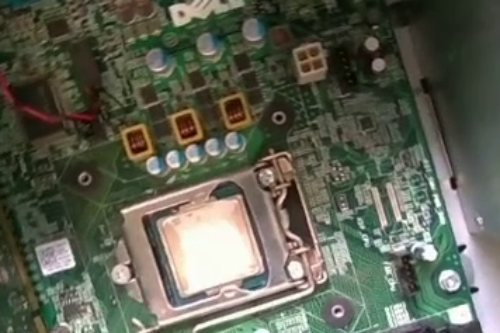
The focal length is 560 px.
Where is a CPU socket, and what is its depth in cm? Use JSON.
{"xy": [218, 250], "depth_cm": 20.2}
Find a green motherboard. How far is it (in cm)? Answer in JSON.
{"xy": [221, 122], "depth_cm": 20.3}
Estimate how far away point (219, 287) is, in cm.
20.3
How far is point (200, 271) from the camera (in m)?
0.202
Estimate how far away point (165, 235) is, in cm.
20.1
